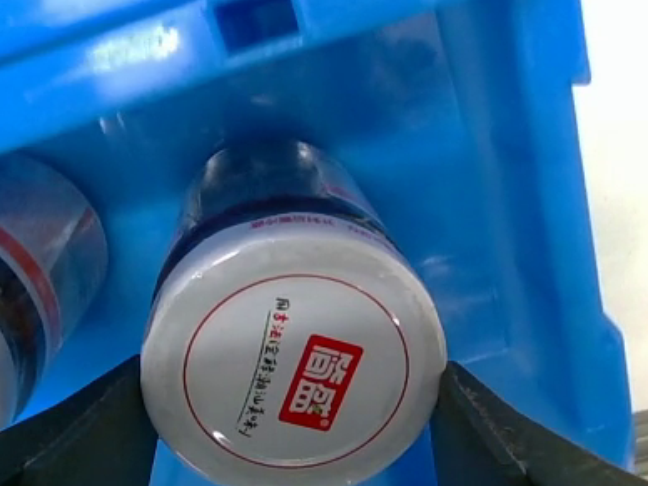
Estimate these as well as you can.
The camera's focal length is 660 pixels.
The surface at <264, 196> — depth, in cm? Round it.

13

Need the farther of the surface at <348, 222> and the blue bin @ <531, 144> from the camera. Not visible? Then just say N/A.

blue bin @ <531, 144>

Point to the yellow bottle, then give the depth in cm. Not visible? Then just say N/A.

N/A

